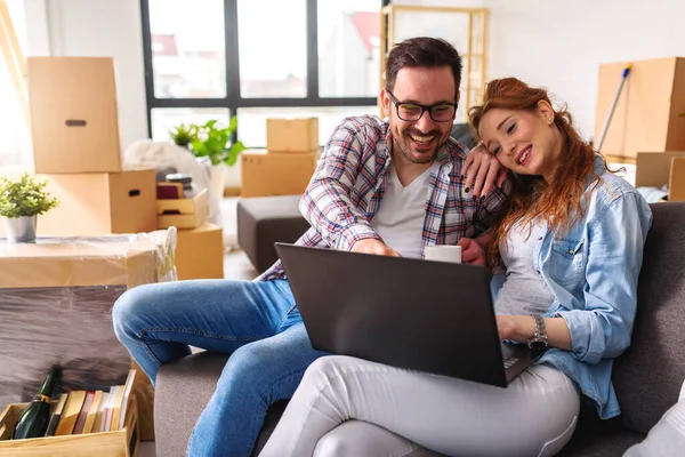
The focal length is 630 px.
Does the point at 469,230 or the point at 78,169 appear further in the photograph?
the point at 78,169

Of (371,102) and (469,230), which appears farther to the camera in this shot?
(371,102)

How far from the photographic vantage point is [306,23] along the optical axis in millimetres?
6434

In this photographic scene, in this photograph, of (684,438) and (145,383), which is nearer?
(684,438)

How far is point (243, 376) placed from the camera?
3.79 ft

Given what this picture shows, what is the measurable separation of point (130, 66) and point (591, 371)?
5.67 meters

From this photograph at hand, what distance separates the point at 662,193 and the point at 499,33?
394 cm

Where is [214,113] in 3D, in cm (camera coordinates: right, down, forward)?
(-132, -118, 648)

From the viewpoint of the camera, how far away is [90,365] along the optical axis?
1.77 metres

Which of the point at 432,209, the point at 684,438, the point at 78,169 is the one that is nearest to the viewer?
the point at 684,438

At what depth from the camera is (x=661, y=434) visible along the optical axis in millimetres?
939

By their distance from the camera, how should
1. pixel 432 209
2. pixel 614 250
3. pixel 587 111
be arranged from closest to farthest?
1. pixel 614 250
2. pixel 432 209
3. pixel 587 111

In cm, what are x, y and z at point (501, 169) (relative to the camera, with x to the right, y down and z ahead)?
(36, -13, 143)

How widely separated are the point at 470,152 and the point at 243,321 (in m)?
0.66

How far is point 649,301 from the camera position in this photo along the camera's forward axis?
1.16 m

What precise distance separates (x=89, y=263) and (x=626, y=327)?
4.23ft

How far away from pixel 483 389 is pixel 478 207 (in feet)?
1.96

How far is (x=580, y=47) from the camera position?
4633 millimetres

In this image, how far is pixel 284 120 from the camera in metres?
5.00

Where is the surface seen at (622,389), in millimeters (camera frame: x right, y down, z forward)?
(513, 293, 1155)

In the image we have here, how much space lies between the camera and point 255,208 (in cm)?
330

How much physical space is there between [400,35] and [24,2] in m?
3.25

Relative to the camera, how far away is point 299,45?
652 centimetres
